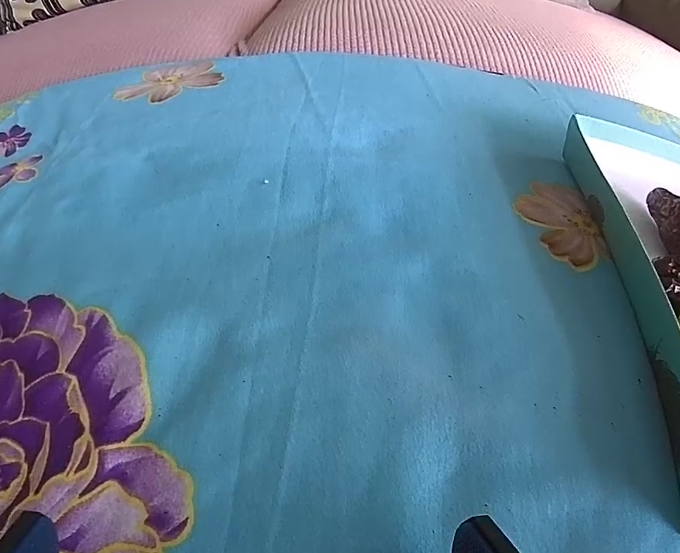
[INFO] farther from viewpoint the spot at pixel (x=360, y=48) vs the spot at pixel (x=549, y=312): spot at pixel (x=360, y=48)
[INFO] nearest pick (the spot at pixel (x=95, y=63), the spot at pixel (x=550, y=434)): spot at pixel (x=550, y=434)
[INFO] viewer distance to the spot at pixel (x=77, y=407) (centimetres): 14.4
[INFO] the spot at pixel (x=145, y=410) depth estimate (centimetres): 14.5
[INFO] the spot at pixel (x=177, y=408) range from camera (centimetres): 14.6
